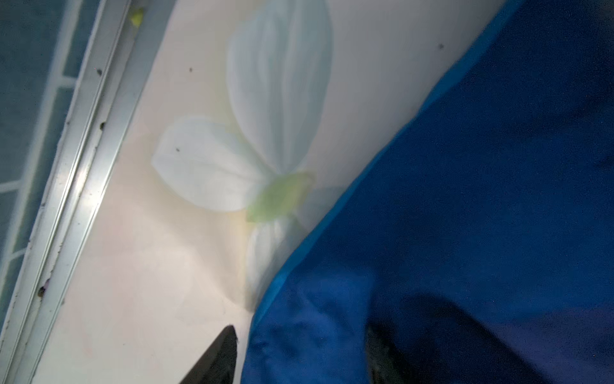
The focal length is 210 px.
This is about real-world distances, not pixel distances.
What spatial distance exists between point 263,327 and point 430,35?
0.390 feet

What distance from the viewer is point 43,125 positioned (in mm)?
84

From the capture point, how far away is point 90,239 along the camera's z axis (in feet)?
0.326

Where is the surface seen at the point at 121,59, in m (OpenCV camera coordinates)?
(-0.063, -0.049, 0.076)

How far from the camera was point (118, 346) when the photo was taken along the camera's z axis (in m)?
0.119

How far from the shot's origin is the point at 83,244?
0.100 metres

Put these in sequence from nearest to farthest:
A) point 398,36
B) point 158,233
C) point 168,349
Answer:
point 398,36, point 158,233, point 168,349

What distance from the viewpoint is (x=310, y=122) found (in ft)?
0.257

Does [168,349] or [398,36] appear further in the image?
[168,349]

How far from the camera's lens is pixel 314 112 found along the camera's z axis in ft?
0.254

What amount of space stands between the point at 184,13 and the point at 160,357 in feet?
0.495

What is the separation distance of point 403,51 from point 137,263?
0.445ft

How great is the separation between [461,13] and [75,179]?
15.3cm

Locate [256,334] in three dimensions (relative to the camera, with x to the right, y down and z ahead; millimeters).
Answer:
(-19, 54, 97)

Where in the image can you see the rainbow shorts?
[465,200]

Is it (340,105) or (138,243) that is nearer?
(340,105)

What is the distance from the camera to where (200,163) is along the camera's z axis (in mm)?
85

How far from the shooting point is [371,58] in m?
0.071
